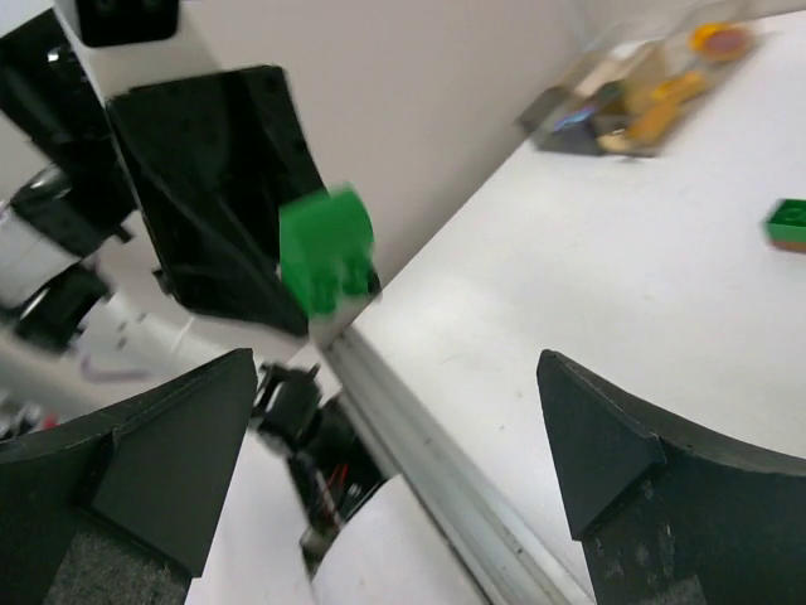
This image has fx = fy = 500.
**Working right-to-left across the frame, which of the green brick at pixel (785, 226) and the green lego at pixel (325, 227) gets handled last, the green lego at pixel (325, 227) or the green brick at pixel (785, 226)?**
The green lego

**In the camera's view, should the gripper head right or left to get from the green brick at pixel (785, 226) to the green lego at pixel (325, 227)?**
Left

